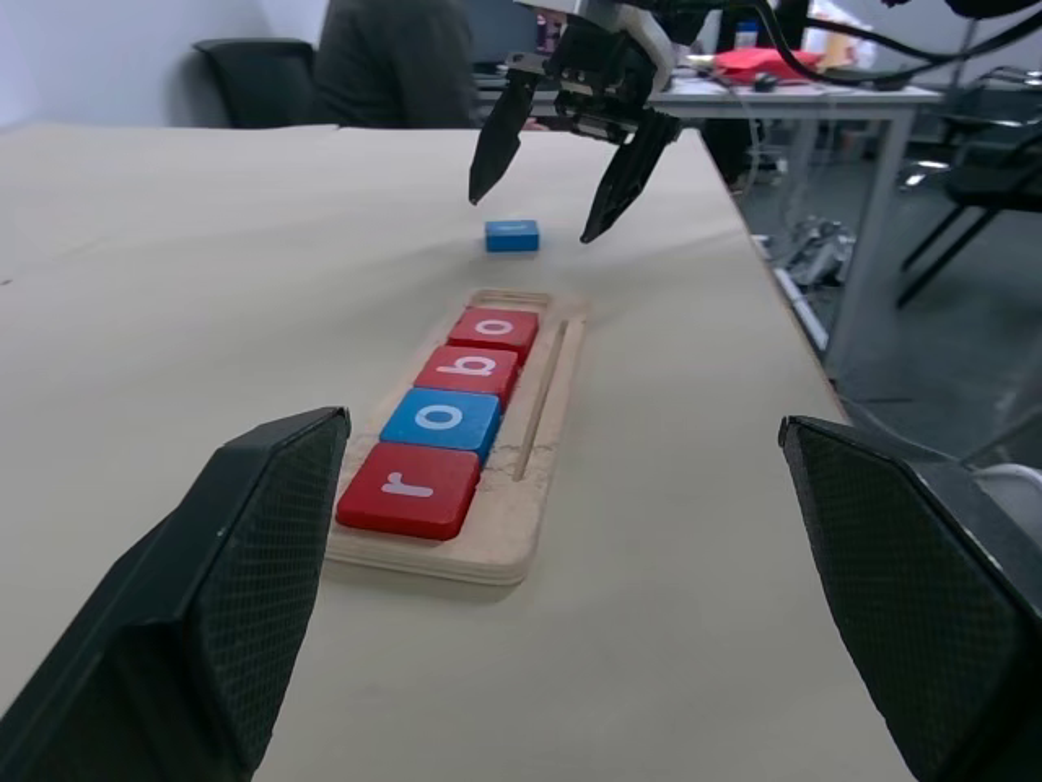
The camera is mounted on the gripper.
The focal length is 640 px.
How wide is the red block located at (411, 489), for grasping purposes? Reply in plain English. -> Just about 1.2 inches.
How far does the camera sit from the red block located at (411, 489)? Reply in plain English. -> 6.4 inches from the camera.
